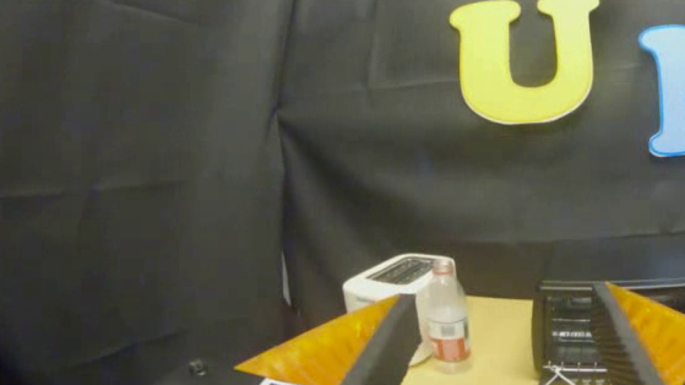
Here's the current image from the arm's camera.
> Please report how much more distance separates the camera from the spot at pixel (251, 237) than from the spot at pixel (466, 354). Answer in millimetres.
approx. 405mm
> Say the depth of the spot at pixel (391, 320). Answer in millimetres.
approx. 135mm
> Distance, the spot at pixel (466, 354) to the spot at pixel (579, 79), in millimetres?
approx. 656mm
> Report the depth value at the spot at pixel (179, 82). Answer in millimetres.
approx. 852mm
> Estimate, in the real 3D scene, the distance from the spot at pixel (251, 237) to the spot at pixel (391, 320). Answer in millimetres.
approx. 898mm
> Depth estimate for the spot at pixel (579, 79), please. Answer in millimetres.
approx. 666mm
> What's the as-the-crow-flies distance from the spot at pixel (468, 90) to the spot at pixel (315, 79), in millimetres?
approx. 447mm
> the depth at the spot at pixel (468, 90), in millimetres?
approx. 816mm
